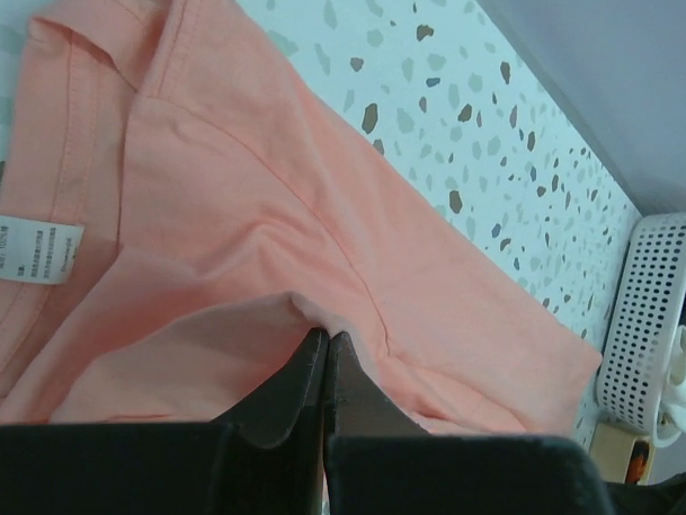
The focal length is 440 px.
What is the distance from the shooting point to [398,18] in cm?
29.2

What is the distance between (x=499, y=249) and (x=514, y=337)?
0.322 ft

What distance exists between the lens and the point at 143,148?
0.189m

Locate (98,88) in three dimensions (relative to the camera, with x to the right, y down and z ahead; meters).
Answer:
(-0.098, -0.068, 0.178)

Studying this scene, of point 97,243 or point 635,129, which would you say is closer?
point 97,243

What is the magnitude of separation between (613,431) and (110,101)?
768mm

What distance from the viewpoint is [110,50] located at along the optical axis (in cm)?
17.3

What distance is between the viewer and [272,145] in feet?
0.751

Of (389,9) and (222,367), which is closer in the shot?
(222,367)

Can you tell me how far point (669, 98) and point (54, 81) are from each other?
0.496 metres

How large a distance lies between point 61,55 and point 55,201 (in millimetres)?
55

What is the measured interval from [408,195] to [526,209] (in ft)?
0.619

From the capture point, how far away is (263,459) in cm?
4.3

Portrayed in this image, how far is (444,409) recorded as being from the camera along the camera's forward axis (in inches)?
14.88

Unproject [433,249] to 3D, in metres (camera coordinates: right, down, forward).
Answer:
(0.070, -0.006, 0.338)

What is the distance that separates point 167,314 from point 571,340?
487 millimetres

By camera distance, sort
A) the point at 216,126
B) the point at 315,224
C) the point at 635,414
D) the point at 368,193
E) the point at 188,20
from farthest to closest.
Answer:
the point at 635,414, the point at 368,193, the point at 315,224, the point at 216,126, the point at 188,20

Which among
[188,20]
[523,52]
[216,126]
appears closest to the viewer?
[188,20]

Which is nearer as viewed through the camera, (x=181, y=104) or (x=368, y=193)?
(x=181, y=104)

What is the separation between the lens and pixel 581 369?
555 mm

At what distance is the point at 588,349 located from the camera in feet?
1.825

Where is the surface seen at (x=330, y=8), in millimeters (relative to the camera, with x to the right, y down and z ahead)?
(-7, -146, 258)

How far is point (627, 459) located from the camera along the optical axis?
628 mm
